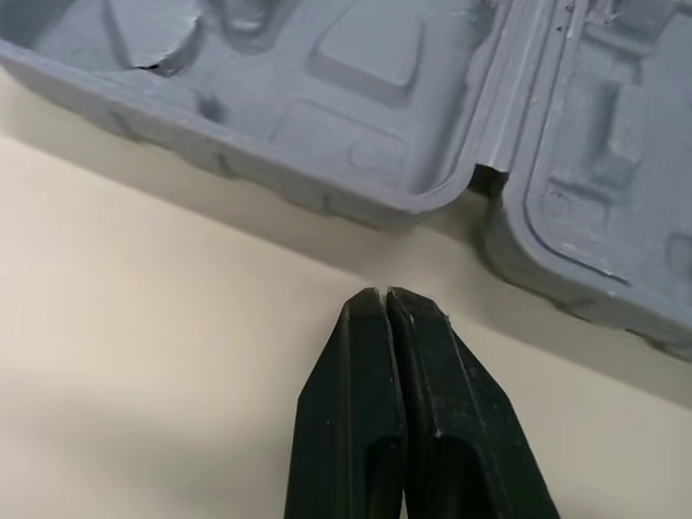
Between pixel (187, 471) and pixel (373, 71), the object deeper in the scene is pixel (373, 71).
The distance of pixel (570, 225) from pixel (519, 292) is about 20mm.
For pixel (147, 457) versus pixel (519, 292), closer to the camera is pixel (147, 457).
